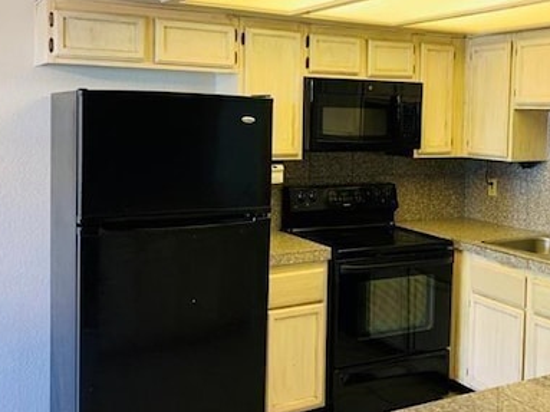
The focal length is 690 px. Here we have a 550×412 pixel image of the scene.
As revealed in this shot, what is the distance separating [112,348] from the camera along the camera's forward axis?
2835 millimetres

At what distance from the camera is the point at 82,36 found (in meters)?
3.06

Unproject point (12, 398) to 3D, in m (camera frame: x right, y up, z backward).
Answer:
(-1.21, -0.89, -3.41)

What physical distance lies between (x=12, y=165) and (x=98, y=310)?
924 mm

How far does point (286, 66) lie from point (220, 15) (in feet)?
1.36

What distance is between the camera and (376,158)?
407 centimetres

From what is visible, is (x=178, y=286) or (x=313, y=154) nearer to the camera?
(x=178, y=286)

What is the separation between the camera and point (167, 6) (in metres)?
3.14

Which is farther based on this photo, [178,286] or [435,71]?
[435,71]

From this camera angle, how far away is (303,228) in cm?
381

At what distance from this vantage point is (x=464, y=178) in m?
4.35

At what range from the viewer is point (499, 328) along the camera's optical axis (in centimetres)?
340

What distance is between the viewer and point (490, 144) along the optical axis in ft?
12.4

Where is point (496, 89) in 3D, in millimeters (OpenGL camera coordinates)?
(1231, 646, -3707)

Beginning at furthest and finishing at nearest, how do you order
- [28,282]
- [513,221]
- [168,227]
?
[513,221] → [28,282] → [168,227]

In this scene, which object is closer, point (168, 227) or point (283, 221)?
point (168, 227)

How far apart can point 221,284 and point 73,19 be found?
131 cm

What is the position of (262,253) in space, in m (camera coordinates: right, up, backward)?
(-0.05, -0.20, -3.04)

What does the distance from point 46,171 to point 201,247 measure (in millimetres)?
949

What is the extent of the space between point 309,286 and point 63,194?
1.18 meters

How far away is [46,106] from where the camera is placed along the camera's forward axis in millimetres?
3298

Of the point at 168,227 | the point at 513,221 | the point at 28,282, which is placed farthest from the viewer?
the point at 513,221

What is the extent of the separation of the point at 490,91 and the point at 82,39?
2160 mm
